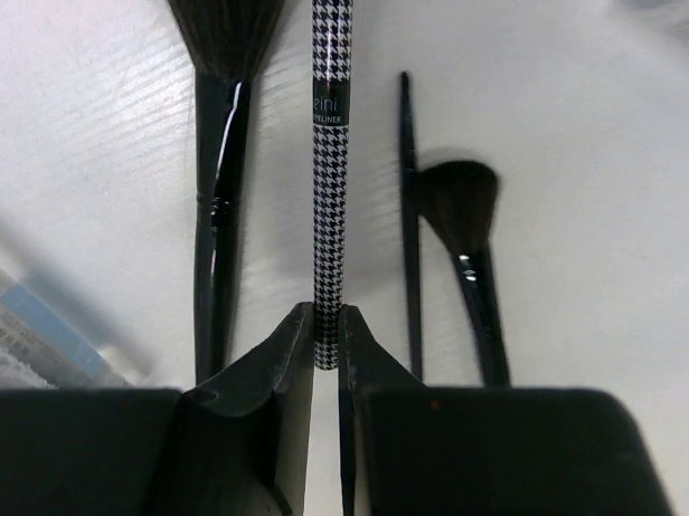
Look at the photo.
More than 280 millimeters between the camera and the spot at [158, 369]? no
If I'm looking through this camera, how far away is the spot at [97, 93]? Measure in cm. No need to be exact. 13 centimeters
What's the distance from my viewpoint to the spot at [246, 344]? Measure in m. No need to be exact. 0.17 meters
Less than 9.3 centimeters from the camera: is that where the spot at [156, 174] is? no
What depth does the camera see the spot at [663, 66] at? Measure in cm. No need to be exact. 13 centimeters
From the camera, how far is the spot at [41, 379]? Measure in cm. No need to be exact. 14 centimeters
